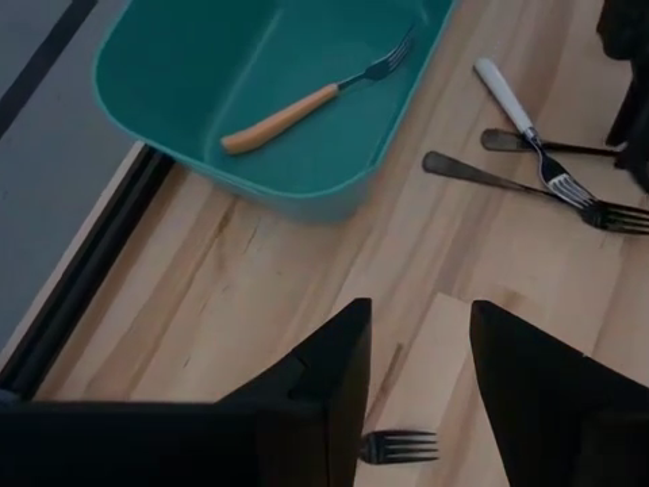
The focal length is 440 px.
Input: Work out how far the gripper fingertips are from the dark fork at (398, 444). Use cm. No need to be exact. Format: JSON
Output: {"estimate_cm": 26}
